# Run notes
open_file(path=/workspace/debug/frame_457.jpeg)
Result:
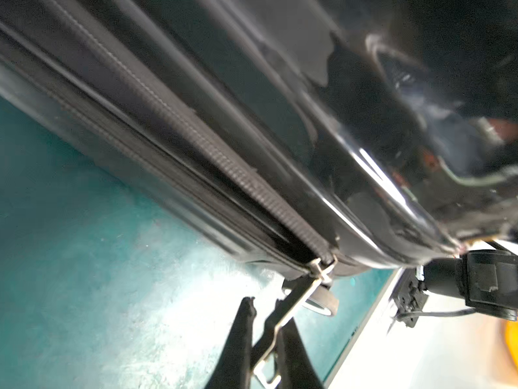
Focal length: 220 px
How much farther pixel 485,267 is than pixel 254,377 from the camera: 3.8 inches.
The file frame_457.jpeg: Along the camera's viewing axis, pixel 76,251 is 7.1 inches out.
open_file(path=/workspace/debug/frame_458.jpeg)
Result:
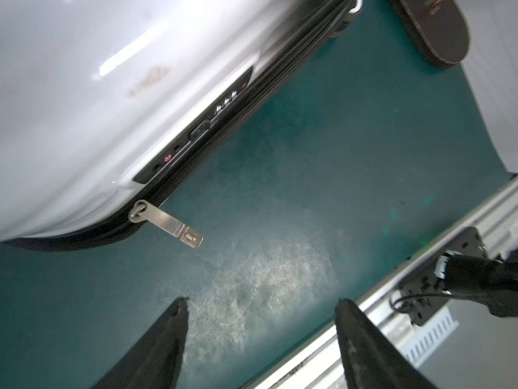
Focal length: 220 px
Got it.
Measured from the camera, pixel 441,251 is 14.1 inches away.
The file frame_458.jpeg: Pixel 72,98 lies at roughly 2.8 inches from the camera.
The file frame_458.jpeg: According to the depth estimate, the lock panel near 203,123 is 5.7 inches from the camera.
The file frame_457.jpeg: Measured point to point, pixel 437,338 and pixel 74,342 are 22.5 inches apart.
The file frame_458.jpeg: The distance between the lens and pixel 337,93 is 13.3 inches.
